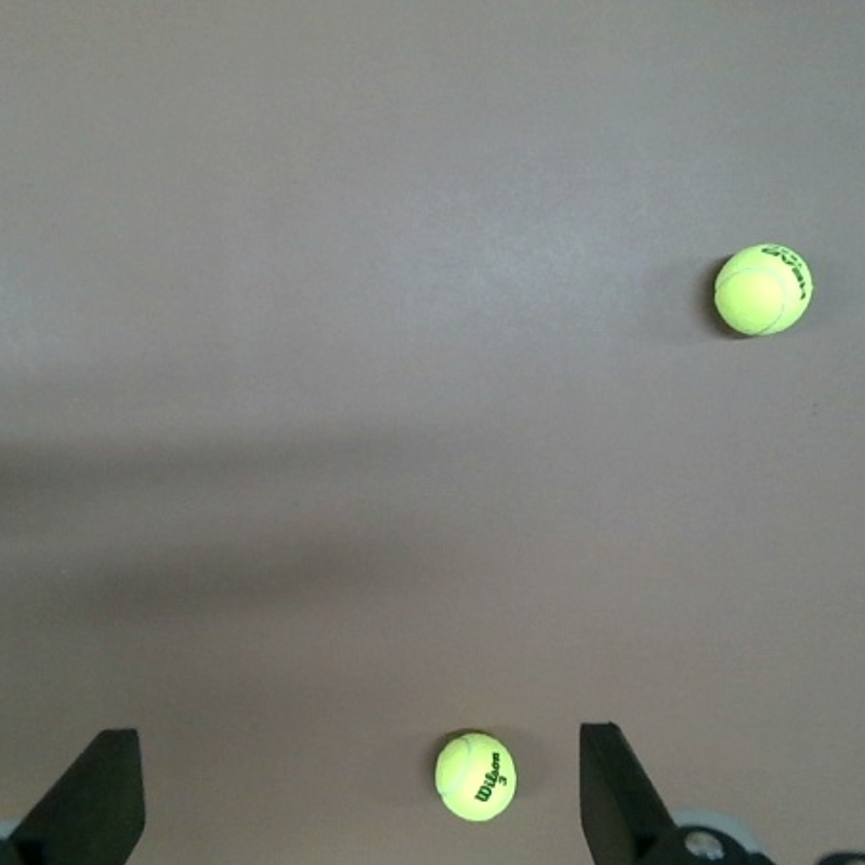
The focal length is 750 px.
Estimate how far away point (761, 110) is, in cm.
56.1
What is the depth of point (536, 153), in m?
0.569
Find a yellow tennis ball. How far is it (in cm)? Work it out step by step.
Location: (476, 777)
Endpoints: (475, 733), (475, 821)
Size in pixels = 821 - 733 = 88 px
Actual size ≈ 6.9 cm
Depth = focal length * actual size / size in pixels = 750 * 6.9 / 88 = 58.8 cm
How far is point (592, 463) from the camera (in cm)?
61.3
